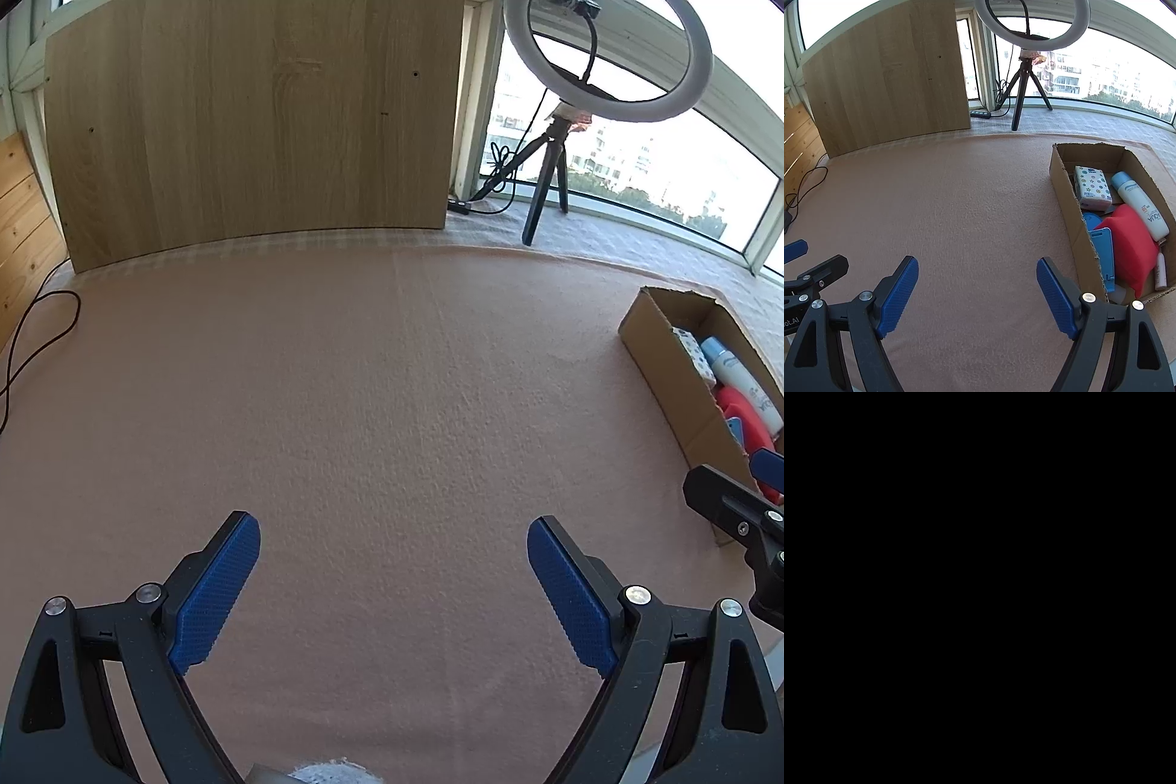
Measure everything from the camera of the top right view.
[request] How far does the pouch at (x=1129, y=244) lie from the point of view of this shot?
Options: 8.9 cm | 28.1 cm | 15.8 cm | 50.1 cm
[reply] 15.8 cm
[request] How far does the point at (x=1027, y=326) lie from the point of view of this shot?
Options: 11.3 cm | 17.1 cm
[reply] 17.1 cm
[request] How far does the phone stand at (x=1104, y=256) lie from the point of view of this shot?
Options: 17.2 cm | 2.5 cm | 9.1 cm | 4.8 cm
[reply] 17.2 cm
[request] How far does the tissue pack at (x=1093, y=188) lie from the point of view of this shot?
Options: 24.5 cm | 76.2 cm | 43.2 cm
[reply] 24.5 cm
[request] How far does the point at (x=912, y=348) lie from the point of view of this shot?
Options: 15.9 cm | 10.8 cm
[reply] 15.9 cm
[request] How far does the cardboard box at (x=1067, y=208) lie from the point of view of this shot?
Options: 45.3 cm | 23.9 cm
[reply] 23.9 cm
